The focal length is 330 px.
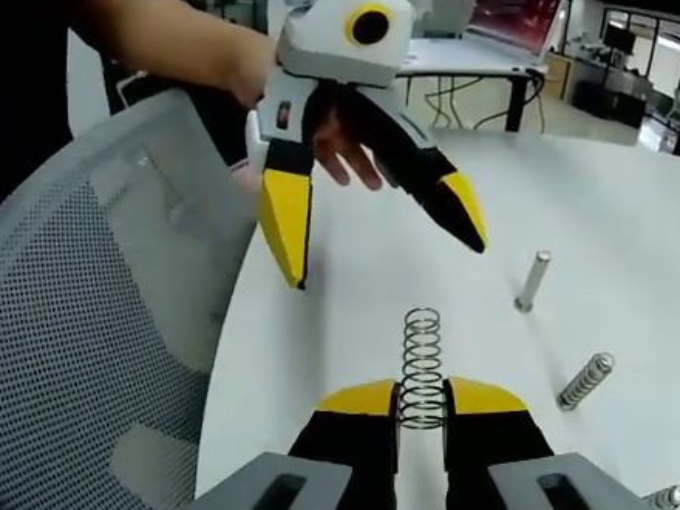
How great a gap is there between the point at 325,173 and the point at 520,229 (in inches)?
10.23

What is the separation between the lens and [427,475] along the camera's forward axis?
0.506ft

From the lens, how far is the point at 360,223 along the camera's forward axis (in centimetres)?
34.4

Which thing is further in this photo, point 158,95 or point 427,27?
point 427,27

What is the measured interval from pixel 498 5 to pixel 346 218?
55.3 cm

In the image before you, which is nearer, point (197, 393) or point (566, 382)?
point (566, 382)

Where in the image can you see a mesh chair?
(73,337)

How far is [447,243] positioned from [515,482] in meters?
0.280

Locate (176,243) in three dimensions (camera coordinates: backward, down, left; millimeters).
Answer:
(-260, -8, 143)

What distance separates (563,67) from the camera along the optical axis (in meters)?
3.444

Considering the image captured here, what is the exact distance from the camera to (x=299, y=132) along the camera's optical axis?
0.160 m

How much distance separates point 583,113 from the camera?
3495mm

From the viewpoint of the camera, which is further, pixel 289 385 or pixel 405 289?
pixel 405 289

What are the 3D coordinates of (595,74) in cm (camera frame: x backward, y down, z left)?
(-319.2, -270.4, -363.0)

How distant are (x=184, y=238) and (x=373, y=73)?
0.205 m

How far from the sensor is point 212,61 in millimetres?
223

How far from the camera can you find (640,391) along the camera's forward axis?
0.154m

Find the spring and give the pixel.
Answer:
[422,357]

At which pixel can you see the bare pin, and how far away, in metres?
(533, 280), 0.215 metres

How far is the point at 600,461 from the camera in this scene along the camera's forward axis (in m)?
0.129
